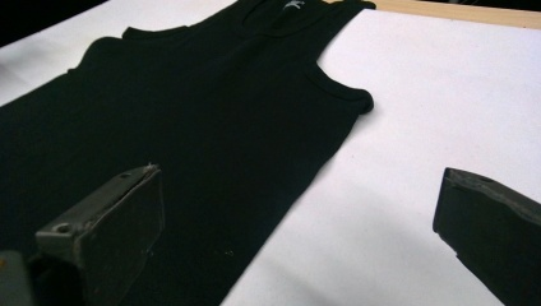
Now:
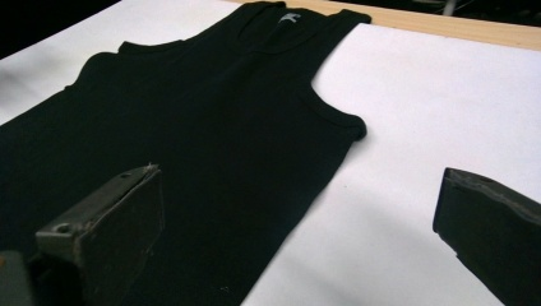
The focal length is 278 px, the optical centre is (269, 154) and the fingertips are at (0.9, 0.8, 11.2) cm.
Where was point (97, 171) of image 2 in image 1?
[99, 146]
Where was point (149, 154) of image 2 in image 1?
[151, 134]
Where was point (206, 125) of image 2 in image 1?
[210, 102]
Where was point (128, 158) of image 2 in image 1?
[131, 133]
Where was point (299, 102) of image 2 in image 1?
[304, 79]
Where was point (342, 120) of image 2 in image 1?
[348, 94]
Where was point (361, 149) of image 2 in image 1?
[368, 122]
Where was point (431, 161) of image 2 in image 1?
[438, 132]
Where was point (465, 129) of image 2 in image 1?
[472, 102]
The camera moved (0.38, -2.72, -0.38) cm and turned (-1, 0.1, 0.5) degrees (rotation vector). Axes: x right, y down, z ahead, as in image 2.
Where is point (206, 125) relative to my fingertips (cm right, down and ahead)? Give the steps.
Match in image 1: (210, 102)
Lens distortion: small
Corrected for the turn = (210, 102) rotated by (1, -0.1, -0.5) degrees = (209, 97)
Shift in y = 97 − 125 = -28 px
Pixels from centre = 97 − 154 = -57 px
Depth = (focal length × move down − pixels from centre × move ahead) / shift = (278 × (-2.72) − (-57) × (-0.38)) / (-28) = (-756.16 − 21.66) / (-28) = -777.82 / (-28) = 27.8 cm
Right of the camera = (x − centre x) × depth / focal length = (206 − 269) × 27.8 / 278 = -6.3 cm
Down from the camera = (y − centre y) × depth / focal length = (125 − 154) × 27.8 / 278 = -2.9 cm
Offset = (right, down, depth) − fingertips = (-6.3, -2.9, 27.8) − (0.9, 0.8, 11.2) = (-7.2, -3.7, 16.6) cm
Would the fingertips close on that exact spot? no
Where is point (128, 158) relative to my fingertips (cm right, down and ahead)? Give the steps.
Match in image 1: (131, 133)
Lens distortion: small
Corrected for the turn = (131, 133) rotated by (1, -0.1, -0.5) degrees = (130, 129)
Shift in y = 129 − 158 = -29 px
Pixels from centre = 129 − 154 = -25 px
Depth = (focal length × move down − pixels from centre × move ahead) / shift = (278 × (-2.72) − (-25) × (-0.38)) / (-29) = (-756.16 − 9.5) / (-29) = -765.66 / (-29) = 26.4 cm
Right of the camera = (x − centre x) × depth / focal length = (128 − 269) × 26.4 / 278 = -13.4 cm
Down from the camera = (y − centre y) × depth / focal length = (158 − 154) × 26.4 / 278 = 0.4 cm
Offset = (right, down, depth) − fingertips = (-13.4, 0.4, 26.4) − (0.9, 0.8, 11.2) = (-14.3, -0.4, 15.2) cm
Would the fingertips close on that exact spot? no
